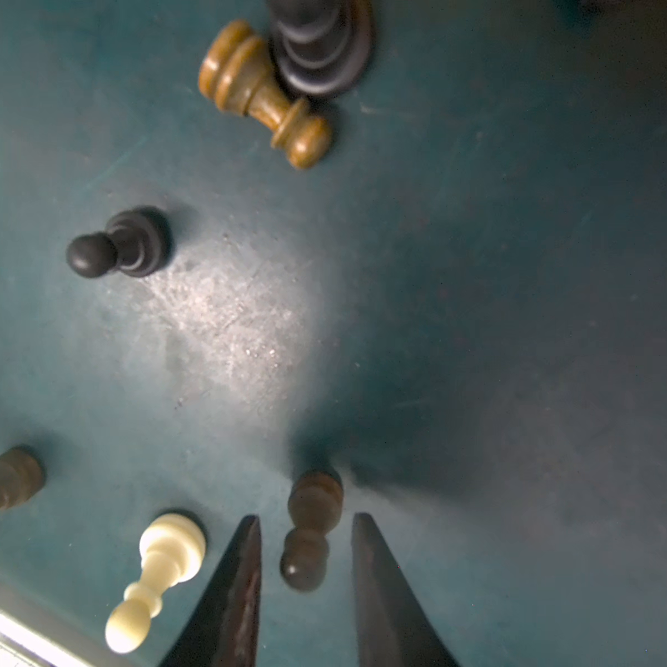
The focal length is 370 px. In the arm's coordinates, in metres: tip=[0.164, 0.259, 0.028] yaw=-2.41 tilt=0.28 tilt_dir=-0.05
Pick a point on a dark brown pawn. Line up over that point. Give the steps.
Dark brown pawn: pixel (309, 536)
Spot straight below the gripper: (295, 541)
Error right in the picture ≈ 0.004 m
Error up in the picture ≈ -0.001 m
Picture right, in the arm's axes = (cos(yaw), sin(yaw)) = (cos(-2.41), sin(-2.41)) = (-0.744, -0.668)
Picture up, in the arm's axes = (-sin(yaw), cos(yaw)) = (0.668, -0.744)
Move = error right · picture right + error up · picture up = 0.004 · (-0.744, -0.668) + (-0.001) · (0.668, -0.744) = (-0.004, -0.002) m
Target = tip + move = (0.164, 0.259) + (-0.004, -0.002) = (0.160, 0.257) m
Length of the move = √((-0.004)² + (-0.002)²) = 0.004 m
Lined up before moving (within 0.02 m)? 0.004 < 0.02, so yes
